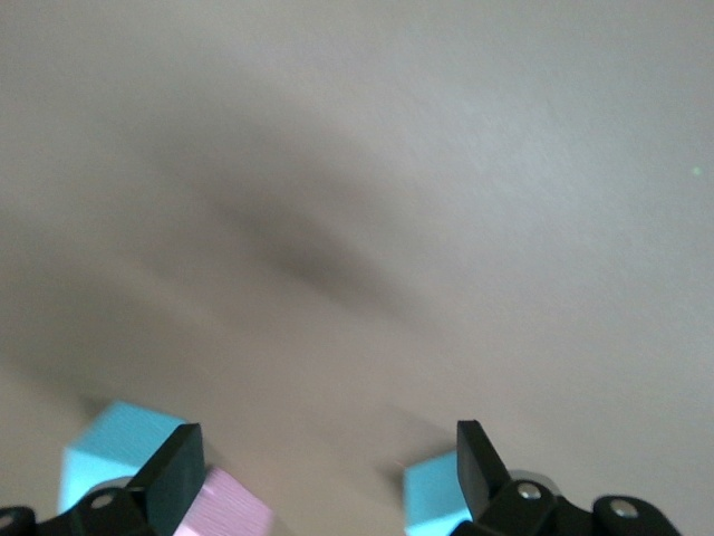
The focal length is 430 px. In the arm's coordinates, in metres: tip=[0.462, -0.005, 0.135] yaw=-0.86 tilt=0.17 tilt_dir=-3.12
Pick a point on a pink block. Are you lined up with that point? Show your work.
Pink block: pixel (224, 508)
Spot straight below the gripper: (363, 307)
Offset right in the image: about -0.103 m
Offset up in the image: about -0.153 m
Image right, in the arm's axes = (cos(yaw), sin(yaw)) = (cos(-0.86), sin(-0.86)) = (0.652, -0.758)
Image up, in the arm's axes = (-sin(yaw), cos(yaw)) = (0.758, 0.652)
Move = offset right * image right + offset up * image up = -0.103 * (0.652, -0.758) + (-0.153) * (0.758, 0.652) = (-0.183, -0.022) m
Target = tip + move = (0.462, -0.005) + (-0.183, -0.022) = (0.279, -0.027) m
Length of the move = sqrt((-0.183)^2 + (-0.022)^2) = 0.184 m
Lined up (within 0.02 m)? 0.184 >= 0.02, so no
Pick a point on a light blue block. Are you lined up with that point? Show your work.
Light blue block: pixel (119, 441)
Spot straight below the gripper: (363, 307)
Offset right in the image: about -0.163 m
Offset up in the image: about -0.087 m
Image right, in the arm's axes = (cos(yaw), sin(yaw)) = (cos(-0.86), sin(-0.86)) = (0.652, -0.758)
Image up, in the arm's axes = (-sin(yaw), cos(yaw)) = (0.758, 0.652)
Move = offset right * image right + offset up * image up = -0.163 * (0.652, -0.758) + (-0.087) * (0.758, 0.652) = (-0.172, 0.067) m
Target = tip + move = (0.462, -0.005) + (-0.172, 0.067) = (0.290, 0.062) m
Length of the move = sqrt((-0.172)^2 + 0.067^2) = 0.185 m
Lined up (within 0.02 m)? 0.185 >= 0.02, so no
